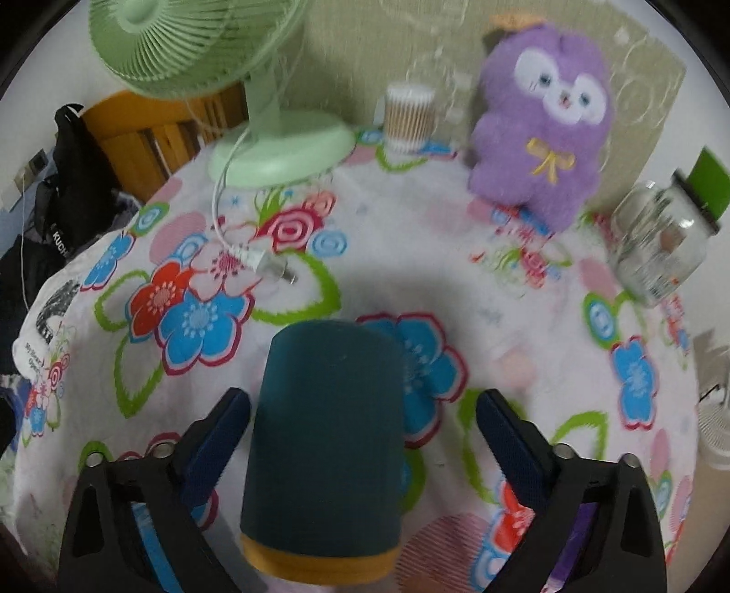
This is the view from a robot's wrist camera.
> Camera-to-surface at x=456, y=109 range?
0.253 m from the camera.
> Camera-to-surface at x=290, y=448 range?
The depth is 0.087 m.
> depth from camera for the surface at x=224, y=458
It's 0.085 m away.
